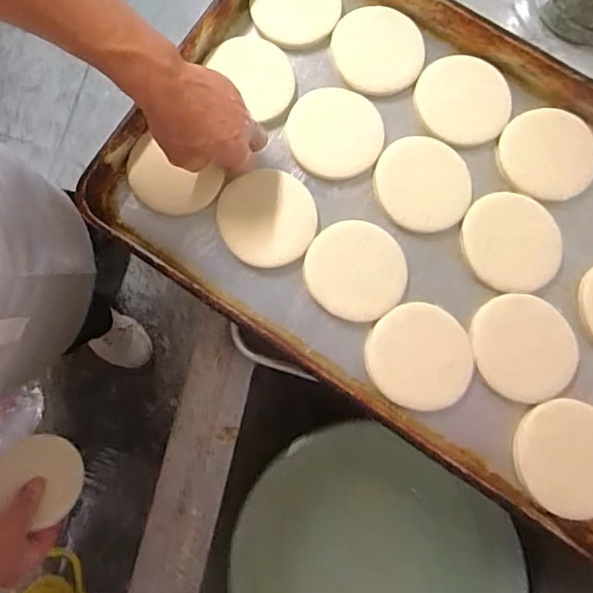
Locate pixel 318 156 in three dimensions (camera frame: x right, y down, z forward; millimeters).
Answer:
(21, -153, 555)

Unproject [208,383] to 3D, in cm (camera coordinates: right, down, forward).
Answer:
(-10.0, 8.8, 59.4)

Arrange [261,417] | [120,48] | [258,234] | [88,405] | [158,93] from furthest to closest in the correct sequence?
[88,405], [261,417], [258,234], [158,93], [120,48]

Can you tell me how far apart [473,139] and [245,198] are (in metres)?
0.260

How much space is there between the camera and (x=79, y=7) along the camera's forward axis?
1.037 ft

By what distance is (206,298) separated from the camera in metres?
0.497

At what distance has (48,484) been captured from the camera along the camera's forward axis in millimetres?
593

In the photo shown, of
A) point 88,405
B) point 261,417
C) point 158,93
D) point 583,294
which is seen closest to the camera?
point 158,93

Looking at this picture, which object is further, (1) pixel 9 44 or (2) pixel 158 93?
(1) pixel 9 44

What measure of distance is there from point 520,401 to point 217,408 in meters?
0.307

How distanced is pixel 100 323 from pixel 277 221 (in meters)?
0.839

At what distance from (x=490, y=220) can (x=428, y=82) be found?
16.4cm

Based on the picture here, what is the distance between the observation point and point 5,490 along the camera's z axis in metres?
0.577

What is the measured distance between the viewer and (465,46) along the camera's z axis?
57.3cm

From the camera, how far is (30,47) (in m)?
1.350

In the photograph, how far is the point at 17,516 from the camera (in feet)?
1.793

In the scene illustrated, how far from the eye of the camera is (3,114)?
125.3cm

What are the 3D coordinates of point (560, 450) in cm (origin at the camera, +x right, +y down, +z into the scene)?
(24.3, 13.6, 57.2)

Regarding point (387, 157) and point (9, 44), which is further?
point (9, 44)

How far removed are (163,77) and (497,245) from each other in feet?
1.248

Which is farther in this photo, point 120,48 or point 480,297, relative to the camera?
point 480,297

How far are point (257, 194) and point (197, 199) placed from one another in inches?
2.47

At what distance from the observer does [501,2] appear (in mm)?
654
